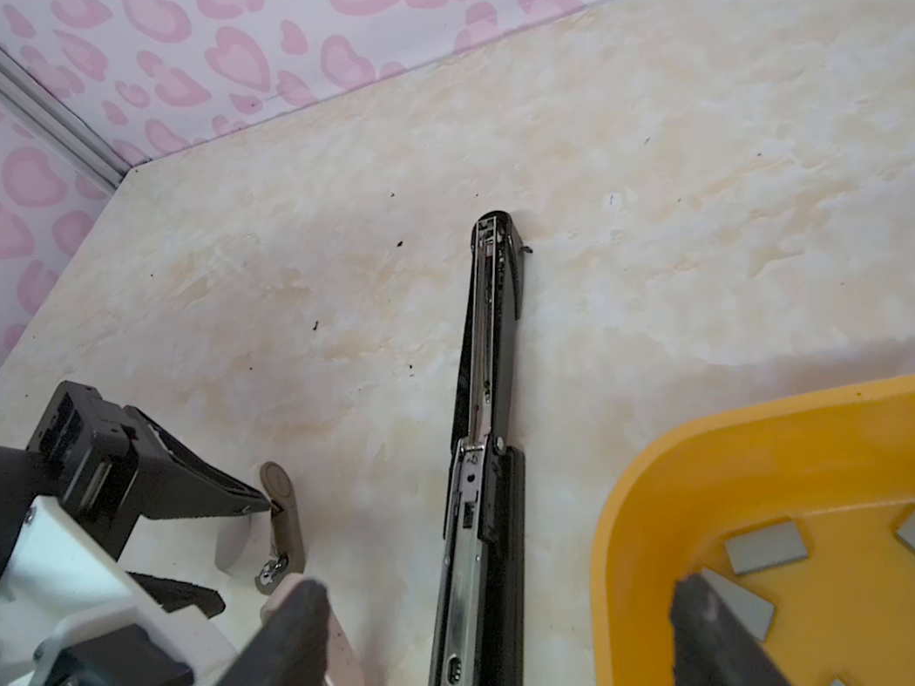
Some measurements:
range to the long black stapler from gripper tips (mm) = 175
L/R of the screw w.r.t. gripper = left
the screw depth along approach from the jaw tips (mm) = 174
